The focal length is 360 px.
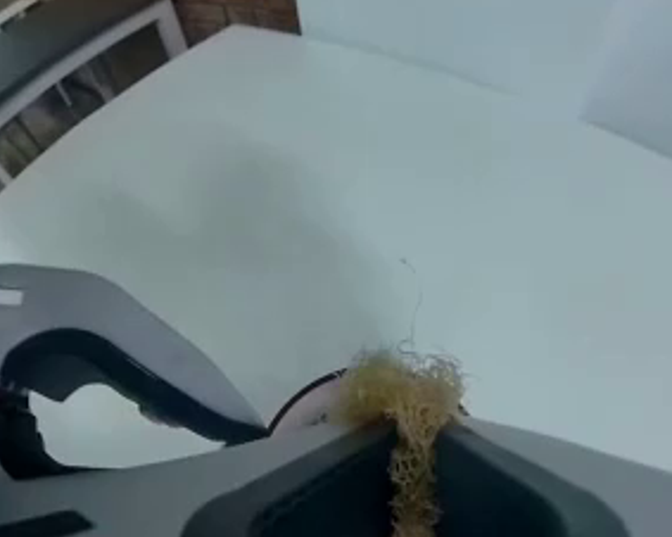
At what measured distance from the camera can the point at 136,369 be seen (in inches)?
4.65

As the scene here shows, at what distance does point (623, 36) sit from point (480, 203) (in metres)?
0.215

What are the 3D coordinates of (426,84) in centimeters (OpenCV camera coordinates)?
(9.8, -21.3, 37.3)

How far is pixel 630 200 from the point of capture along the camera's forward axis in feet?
0.826

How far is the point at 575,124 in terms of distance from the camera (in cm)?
30.9

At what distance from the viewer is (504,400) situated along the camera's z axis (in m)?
0.201

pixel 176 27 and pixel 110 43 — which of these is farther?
pixel 176 27

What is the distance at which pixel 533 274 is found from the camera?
23.8 cm

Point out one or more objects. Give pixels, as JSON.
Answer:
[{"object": "golden wire scourer", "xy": [407, 400]}]

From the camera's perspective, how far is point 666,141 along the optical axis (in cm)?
26.8

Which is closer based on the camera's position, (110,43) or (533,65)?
(533,65)

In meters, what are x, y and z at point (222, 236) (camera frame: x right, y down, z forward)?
(-0.095, -0.026, 0.301)

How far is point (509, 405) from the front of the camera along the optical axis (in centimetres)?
19.9

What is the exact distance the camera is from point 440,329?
0.232 m

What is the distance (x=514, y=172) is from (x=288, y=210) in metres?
0.204

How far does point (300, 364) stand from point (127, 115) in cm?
40.6

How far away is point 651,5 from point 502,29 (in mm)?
149

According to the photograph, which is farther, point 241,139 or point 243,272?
point 241,139
